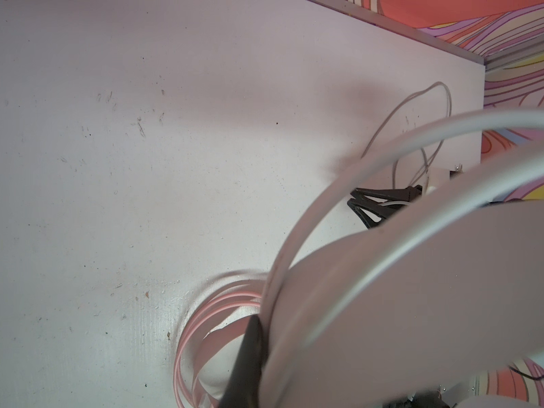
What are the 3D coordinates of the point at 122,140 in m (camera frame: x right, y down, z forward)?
(-0.181, -0.072, 0.271)

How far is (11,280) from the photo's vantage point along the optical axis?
0.776 feet

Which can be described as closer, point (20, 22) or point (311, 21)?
point (20, 22)

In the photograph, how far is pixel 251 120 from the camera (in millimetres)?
339

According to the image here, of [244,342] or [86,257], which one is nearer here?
[244,342]

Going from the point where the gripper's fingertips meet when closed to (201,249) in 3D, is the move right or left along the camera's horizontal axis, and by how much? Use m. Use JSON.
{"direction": "left", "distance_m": 0.097}

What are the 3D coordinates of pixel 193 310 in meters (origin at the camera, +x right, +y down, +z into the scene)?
(-0.112, 0.141, 0.324)

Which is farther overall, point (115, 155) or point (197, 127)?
point (197, 127)

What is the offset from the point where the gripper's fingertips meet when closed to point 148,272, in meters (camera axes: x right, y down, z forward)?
(-0.158, 0.034, 0.199)

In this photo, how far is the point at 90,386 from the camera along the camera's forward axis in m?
0.28

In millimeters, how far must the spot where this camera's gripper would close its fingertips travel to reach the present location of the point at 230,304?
273

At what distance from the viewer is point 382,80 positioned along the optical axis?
45.0 cm

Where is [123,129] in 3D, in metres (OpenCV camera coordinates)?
(-0.180, -0.085, 0.270)

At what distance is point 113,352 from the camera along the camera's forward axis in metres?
0.28

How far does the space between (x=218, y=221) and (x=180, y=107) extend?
0.501ft

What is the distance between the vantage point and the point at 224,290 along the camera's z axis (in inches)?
13.43

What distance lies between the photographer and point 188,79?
0.30 meters

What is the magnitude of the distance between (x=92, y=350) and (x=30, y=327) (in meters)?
0.07

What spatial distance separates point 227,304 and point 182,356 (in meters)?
0.09

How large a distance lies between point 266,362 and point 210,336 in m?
0.30

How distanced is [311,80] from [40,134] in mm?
367

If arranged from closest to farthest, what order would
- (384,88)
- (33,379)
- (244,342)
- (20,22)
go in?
(244,342) < (20,22) < (33,379) < (384,88)

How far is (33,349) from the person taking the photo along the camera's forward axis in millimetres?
249

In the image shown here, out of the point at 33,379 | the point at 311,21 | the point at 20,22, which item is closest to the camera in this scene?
the point at 20,22

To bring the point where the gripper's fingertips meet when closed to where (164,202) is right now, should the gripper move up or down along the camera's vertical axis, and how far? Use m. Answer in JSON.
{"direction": "up", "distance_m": 0.052}

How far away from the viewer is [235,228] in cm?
34.1

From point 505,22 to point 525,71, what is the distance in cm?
17.3
